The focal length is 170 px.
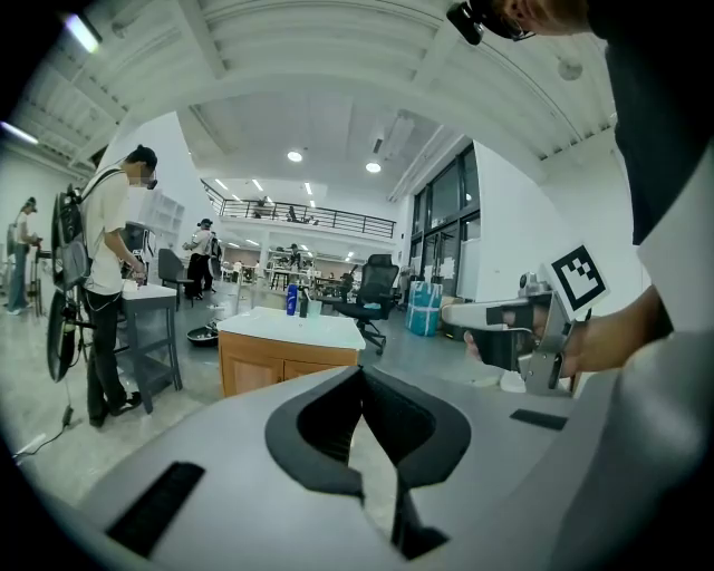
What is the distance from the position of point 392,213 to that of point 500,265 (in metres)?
5.36

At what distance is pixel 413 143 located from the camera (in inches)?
160.24

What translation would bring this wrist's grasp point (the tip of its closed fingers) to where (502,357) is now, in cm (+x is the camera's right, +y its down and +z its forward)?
(16.7, 3.6, 4.8)

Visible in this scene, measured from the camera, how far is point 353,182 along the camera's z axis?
6140 millimetres

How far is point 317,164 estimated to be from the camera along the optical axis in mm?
5416

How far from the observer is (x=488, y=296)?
227.0 cm

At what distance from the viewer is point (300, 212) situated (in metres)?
6.19

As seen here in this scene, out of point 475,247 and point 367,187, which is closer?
point 475,247

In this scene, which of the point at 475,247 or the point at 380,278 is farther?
the point at 475,247

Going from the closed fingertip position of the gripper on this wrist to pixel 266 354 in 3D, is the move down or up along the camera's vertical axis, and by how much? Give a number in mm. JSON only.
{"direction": "down", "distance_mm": 217}

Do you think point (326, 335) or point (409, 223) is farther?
point (409, 223)

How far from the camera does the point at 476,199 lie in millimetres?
3018

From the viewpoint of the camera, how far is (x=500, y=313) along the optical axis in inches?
5.92

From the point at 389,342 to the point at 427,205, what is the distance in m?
4.74

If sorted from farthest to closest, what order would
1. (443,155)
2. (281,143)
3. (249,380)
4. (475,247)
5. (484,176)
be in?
(281,143)
(443,155)
(475,247)
(484,176)
(249,380)

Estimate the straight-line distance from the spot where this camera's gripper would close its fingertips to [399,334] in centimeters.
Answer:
268.3

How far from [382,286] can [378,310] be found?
13.75 inches

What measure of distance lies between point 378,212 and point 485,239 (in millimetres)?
4861

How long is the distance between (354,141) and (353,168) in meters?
1.25

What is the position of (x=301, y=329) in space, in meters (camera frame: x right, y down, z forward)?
(-0.255, 0.205, 0.719)

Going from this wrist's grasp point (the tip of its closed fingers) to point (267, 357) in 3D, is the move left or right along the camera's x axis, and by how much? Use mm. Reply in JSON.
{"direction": "left", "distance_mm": 361}

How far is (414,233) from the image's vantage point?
574.4 centimetres

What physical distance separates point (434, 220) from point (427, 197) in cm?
102.3

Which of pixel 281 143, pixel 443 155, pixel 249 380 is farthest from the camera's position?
pixel 281 143

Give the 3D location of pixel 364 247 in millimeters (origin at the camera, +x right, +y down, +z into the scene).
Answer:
(210, -1428, 6414)

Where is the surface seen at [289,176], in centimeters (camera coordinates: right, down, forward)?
(-269.1, -417.2, 563.7)

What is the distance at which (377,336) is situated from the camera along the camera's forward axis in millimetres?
1963
